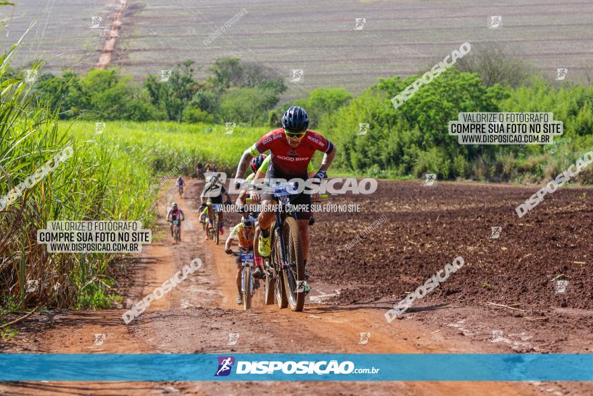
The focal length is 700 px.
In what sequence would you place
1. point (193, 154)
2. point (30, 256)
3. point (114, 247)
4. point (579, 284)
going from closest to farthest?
point (30, 256) < point (579, 284) < point (114, 247) < point (193, 154)

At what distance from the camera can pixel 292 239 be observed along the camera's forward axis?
838cm

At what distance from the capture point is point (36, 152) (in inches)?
340

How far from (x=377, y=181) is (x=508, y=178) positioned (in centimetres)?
903

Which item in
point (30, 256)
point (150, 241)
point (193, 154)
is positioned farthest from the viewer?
point (193, 154)

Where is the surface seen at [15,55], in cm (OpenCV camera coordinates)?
(-326, -165, 811)

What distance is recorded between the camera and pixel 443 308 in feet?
27.7

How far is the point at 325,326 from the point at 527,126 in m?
43.5

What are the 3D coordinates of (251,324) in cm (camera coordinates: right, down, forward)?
(-48, 134, 743)

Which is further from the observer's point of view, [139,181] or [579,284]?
[139,181]

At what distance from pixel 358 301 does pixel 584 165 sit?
31901mm

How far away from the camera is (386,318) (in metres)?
8.06

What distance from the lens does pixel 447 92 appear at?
178 feet

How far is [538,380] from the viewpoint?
5.23m

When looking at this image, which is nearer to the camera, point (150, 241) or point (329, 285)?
point (329, 285)

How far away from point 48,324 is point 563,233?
11.6 m

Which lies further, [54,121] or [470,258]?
[470,258]

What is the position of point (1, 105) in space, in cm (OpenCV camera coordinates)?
(-311, -97, 735)

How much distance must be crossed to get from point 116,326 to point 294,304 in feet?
7.02

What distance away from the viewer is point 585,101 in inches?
1994

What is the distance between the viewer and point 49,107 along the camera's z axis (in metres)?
9.58

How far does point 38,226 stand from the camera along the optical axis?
827 centimetres

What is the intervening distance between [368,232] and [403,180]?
105ft
